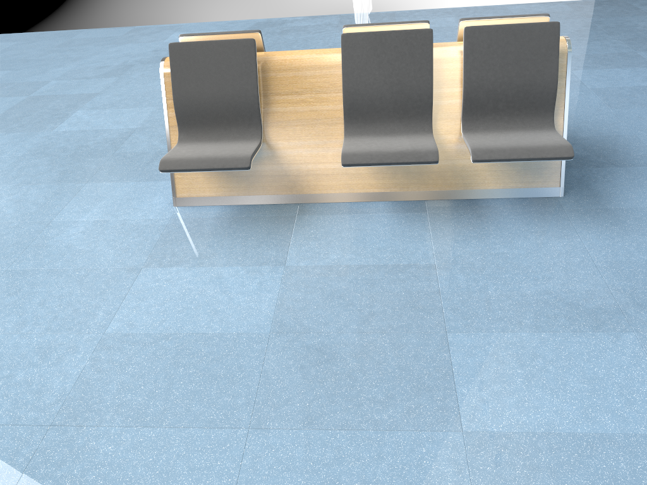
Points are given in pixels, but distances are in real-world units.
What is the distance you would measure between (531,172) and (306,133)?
50.9 inches

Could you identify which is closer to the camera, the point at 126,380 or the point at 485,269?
the point at 126,380

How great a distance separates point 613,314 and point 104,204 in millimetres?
2866

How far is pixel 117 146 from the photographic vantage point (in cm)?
426

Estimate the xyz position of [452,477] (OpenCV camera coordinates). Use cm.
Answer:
(40, 74, 176)

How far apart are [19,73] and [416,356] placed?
6048 millimetres

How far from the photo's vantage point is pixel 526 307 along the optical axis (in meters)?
2.41

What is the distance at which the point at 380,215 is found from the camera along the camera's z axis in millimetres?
3144

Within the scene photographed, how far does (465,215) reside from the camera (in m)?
3.08

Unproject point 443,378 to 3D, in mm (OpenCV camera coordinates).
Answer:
(450, 512, 2106)

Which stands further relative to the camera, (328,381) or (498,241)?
(498,241)

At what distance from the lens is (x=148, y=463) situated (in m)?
1.88

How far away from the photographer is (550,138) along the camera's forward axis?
289cm

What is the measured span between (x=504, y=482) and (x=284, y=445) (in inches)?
28.1

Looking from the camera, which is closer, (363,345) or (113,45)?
(363,345)

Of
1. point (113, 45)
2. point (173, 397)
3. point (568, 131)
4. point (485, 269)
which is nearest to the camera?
point (173, 397)

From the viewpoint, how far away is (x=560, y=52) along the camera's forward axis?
300 cm

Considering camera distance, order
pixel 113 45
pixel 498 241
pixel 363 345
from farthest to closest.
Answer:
1. pixel 113 45
2. pixel 498 241
3. pixel 363 345

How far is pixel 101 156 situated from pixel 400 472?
330 cm

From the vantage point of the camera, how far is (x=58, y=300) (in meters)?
2.68

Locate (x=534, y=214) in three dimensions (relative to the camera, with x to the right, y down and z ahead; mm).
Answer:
(1142, -152, 3037)

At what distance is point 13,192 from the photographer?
3711 mm

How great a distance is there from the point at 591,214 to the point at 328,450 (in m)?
1.99
